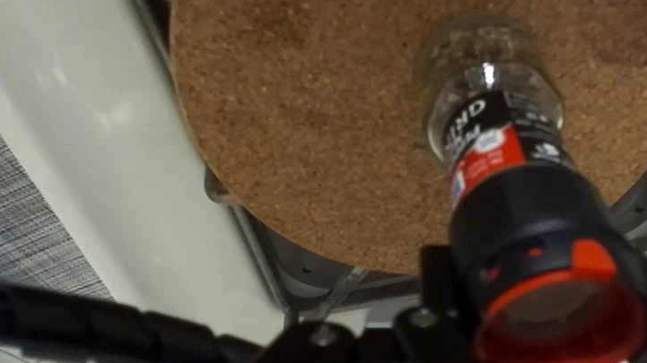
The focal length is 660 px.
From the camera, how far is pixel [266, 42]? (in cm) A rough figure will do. 23 cm.
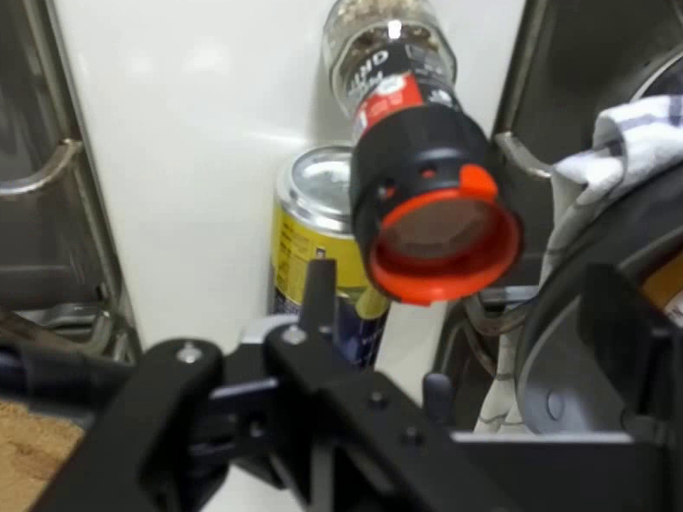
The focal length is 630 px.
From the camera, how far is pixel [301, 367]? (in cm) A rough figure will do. 11 cm.
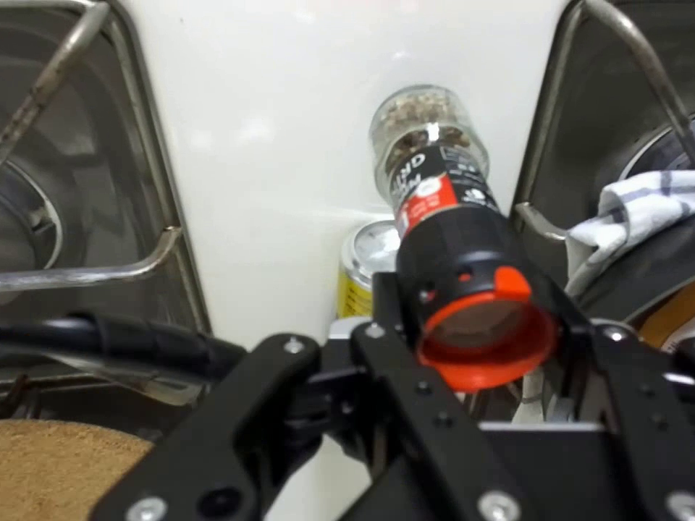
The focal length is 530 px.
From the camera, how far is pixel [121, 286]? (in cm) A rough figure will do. 30 cm.
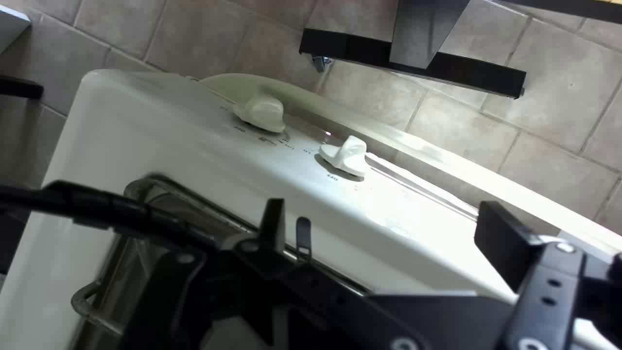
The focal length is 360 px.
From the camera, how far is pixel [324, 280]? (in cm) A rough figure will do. 9 cm.
